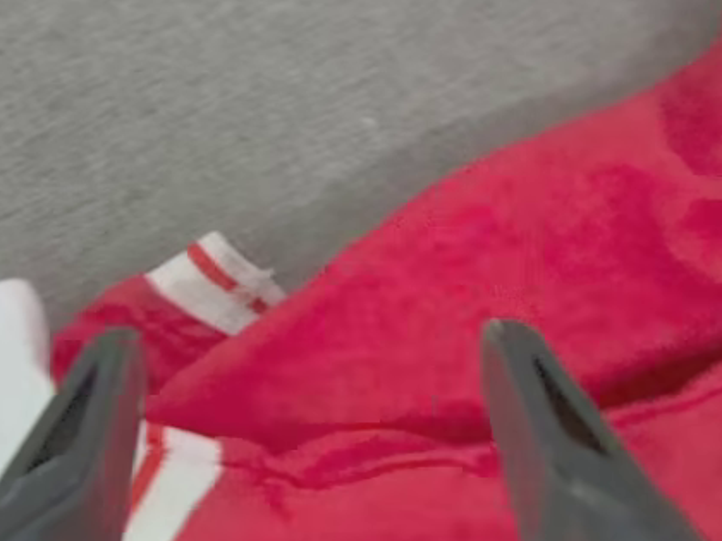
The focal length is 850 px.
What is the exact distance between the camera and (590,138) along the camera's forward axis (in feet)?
0.561

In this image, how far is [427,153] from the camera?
0.191m

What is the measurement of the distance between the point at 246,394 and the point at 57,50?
0.302 ft

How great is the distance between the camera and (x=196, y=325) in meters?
0.183

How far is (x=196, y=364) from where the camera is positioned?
16.9 cm

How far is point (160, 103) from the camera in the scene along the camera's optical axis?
19.0 centimetres

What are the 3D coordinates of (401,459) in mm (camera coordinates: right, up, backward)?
(7, -36, -163)

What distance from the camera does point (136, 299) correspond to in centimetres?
18.3

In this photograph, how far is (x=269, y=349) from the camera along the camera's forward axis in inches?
6.64

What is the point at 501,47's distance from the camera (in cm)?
19.1

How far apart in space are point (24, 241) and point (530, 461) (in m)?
0.141

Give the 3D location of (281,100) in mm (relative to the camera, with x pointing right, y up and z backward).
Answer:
(-19, 39, -190)

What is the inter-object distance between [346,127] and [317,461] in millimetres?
74

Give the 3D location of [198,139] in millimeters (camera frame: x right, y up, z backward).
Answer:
(-37, 30, -190)

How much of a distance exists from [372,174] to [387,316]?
3.8 centimetres

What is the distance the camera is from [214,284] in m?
0.185

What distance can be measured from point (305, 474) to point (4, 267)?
0.284ft

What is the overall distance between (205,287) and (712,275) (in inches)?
4.14
